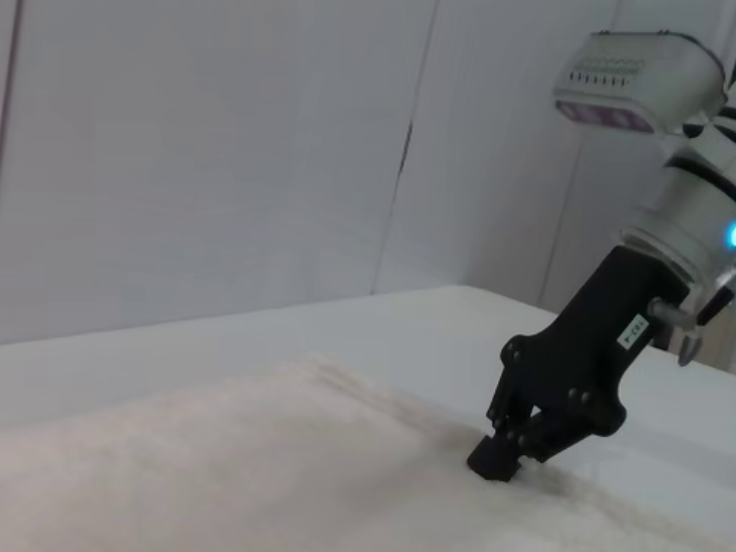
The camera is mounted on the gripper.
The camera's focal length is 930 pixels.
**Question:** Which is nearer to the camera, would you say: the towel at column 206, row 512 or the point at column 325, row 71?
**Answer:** Looks like the towel at column 206, row 512.

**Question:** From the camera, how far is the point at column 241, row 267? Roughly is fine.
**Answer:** That's 72 cm.

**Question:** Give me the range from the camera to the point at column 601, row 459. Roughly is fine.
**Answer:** Maybe 61 cm.

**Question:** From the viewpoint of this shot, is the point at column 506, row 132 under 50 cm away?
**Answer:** No.

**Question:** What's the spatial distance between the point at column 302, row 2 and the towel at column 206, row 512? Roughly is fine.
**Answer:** About 38 cm.

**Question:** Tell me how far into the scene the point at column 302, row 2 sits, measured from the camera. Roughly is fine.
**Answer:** It's roughly 66 cm from the lens.

